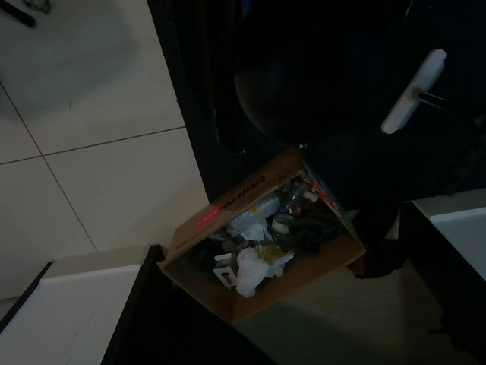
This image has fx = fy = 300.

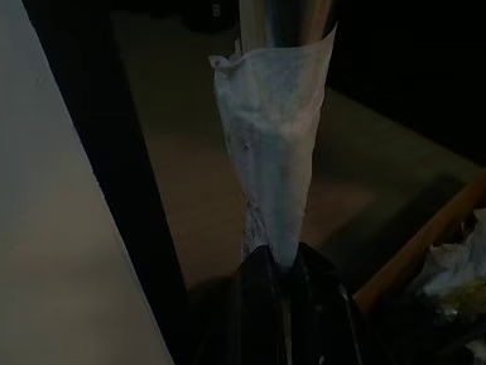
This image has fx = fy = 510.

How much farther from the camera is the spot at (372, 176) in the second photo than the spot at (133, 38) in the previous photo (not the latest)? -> 27.7cm
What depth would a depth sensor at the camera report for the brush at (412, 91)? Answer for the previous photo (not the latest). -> 57.6cm
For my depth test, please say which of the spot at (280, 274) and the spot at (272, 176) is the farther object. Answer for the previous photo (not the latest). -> the spot at (280, 274)
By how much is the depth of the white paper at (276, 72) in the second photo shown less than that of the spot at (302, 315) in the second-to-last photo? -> 84.0cm
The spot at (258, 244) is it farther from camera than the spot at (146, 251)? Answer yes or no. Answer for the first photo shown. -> no
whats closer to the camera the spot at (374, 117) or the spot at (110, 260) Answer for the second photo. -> the spot at (110, 260)
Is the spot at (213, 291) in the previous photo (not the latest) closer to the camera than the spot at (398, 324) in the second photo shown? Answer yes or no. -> no
